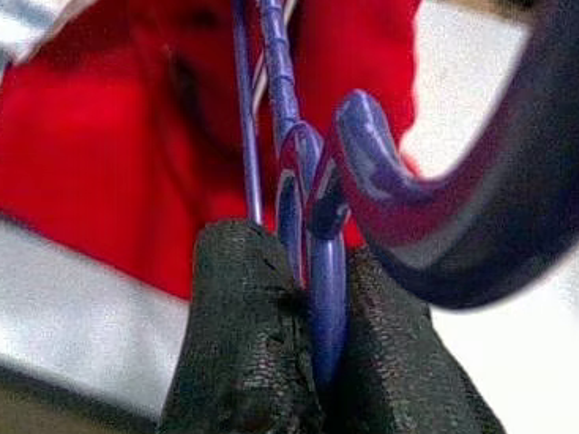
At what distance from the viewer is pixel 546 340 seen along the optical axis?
0.926 feet

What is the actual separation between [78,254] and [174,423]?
0.183m

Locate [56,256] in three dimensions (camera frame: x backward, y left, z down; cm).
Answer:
(-22.6, 8.5, 1.4)

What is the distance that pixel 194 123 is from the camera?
25.7cm

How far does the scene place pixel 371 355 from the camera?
65 millimetres

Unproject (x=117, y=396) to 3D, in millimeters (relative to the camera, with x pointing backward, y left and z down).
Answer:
(-192, 52, 55)

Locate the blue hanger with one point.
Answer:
[295,175]

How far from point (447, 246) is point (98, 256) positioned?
0.639ft

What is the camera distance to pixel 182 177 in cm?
24.7

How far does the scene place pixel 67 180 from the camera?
0.239 metres

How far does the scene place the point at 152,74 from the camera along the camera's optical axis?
0.262 meters

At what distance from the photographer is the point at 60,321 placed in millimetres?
205

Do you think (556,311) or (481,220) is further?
(556,311)

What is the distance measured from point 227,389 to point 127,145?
0.203 meters

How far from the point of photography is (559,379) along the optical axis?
0.264 metres

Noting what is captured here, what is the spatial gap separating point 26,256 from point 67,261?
0.56 inches

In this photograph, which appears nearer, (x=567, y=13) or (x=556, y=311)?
(x=567, y=13)

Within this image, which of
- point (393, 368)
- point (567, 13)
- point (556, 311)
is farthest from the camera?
point (556, 311)
